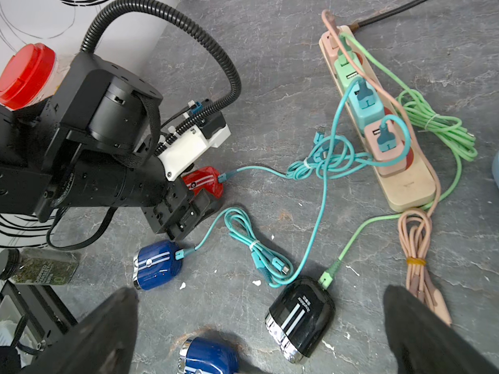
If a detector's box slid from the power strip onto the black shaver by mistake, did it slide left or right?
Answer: left
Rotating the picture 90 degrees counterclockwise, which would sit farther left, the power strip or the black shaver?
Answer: the power strip
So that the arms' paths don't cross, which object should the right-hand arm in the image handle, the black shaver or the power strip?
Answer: the power strip
